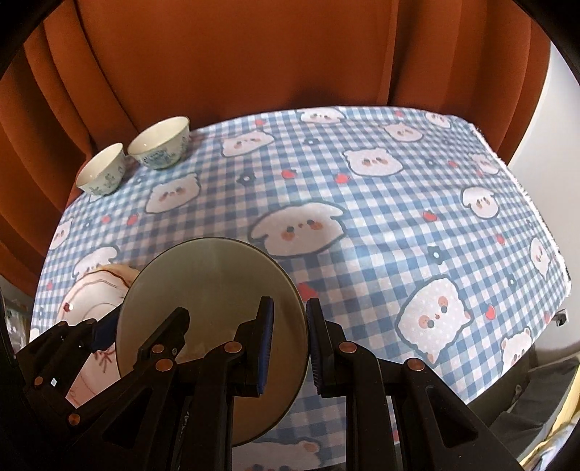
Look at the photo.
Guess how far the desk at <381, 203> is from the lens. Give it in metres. 0.286 metres.
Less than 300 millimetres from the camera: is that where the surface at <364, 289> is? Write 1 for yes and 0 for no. 1
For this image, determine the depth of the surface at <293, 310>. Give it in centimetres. 11.0 centimetres.
